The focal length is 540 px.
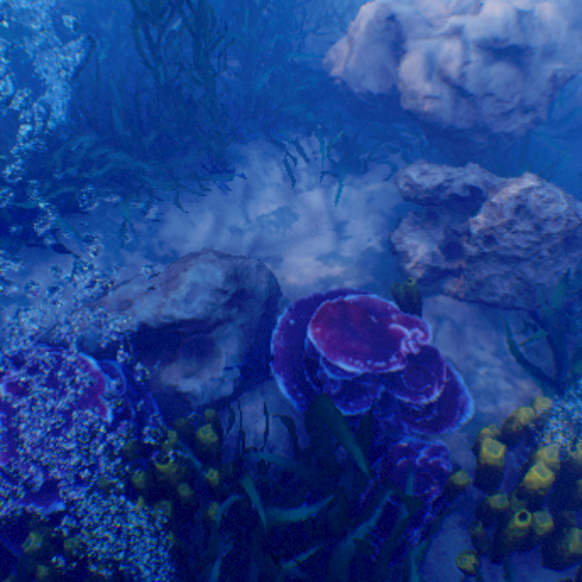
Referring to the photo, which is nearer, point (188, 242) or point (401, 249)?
point (401, 249)

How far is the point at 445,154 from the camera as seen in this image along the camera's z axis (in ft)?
24.5

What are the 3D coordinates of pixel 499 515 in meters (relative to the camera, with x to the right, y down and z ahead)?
(1.55, 1.63, 4.38)

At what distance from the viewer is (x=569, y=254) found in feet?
18.8

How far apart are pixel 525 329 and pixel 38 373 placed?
14.6ft

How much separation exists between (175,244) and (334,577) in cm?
416

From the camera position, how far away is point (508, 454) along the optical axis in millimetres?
4966

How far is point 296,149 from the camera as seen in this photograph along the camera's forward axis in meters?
7.94

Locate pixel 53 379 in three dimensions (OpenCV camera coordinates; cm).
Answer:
(-200, 71, 462)

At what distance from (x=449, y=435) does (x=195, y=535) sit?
2.30 m

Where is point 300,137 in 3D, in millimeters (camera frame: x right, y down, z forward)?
(141, -2422, 8214)

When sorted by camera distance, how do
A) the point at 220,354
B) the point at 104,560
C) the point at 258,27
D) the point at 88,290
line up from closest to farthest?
the point at 104,560, the point at 220,354, the point at 88,290, the point at 258,27

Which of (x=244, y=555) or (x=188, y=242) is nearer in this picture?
(x=244, y=555)

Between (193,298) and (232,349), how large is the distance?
68 cm

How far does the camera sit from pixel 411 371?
5077 mm

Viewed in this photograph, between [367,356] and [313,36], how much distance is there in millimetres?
6910

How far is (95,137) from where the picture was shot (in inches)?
261

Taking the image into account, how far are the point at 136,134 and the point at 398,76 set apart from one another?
339cm

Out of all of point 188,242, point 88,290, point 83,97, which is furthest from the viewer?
point 83,97

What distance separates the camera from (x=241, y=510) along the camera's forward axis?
4.32 meters

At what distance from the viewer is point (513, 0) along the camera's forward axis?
20.9ft

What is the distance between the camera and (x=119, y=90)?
22.5ft

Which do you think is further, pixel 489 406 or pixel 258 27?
pixel 258 27
